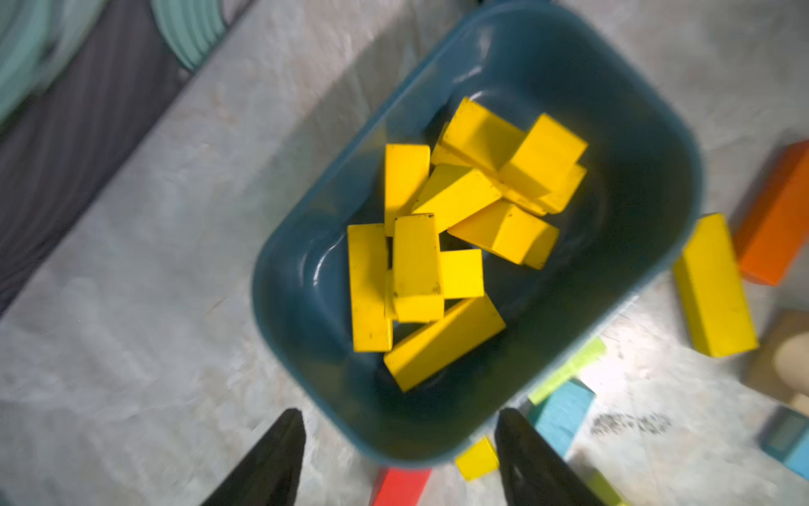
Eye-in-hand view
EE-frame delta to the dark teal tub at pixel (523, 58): Right: 7.8cm / up: 11.1cm / forward: 15.0cm
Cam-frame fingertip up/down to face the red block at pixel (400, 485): Down
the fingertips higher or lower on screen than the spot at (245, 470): Higher
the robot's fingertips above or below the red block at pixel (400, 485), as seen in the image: Above
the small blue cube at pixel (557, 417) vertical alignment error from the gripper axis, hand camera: Down: 10.5cm
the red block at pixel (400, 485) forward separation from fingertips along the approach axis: 5.1cm
